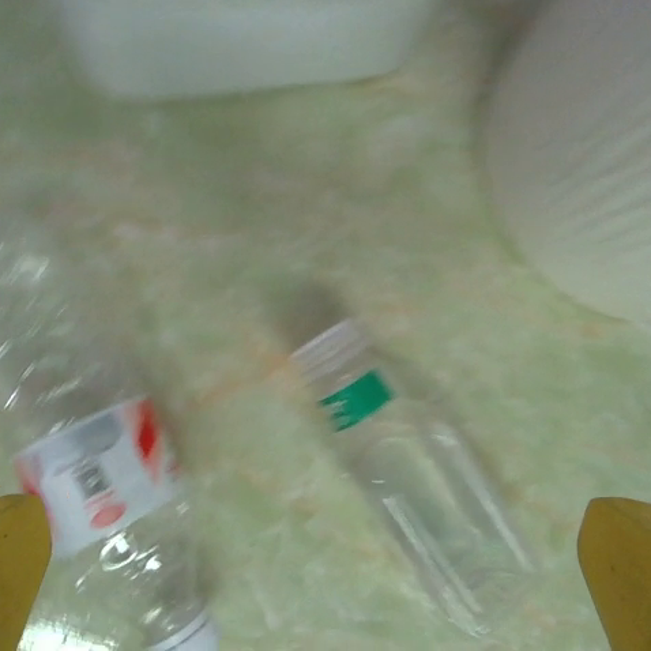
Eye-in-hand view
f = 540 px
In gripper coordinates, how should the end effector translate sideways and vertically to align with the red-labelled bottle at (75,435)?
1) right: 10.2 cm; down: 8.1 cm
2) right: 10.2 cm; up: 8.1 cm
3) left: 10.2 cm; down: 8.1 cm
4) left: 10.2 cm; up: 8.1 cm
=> 3
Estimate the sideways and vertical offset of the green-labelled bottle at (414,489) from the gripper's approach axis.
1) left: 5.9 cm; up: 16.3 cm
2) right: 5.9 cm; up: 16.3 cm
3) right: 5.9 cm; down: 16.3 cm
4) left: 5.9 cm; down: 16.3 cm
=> 3
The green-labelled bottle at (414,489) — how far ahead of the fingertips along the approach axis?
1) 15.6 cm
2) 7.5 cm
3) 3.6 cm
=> 1
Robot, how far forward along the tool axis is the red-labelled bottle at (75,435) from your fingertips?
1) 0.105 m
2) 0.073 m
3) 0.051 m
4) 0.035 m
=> 1
